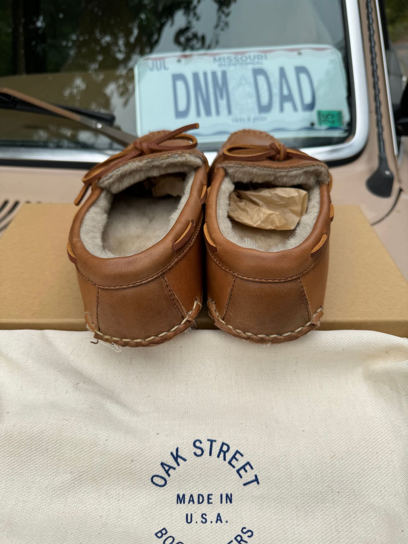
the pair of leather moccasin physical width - 22 cm.
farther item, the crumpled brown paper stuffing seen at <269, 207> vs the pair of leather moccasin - The crumpled brown paper stuffing.
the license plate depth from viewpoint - 69 cm.
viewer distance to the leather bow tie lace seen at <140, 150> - 54 cm.
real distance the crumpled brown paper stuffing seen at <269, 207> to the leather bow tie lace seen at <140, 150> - 14 cm.
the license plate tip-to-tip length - 27 cm.
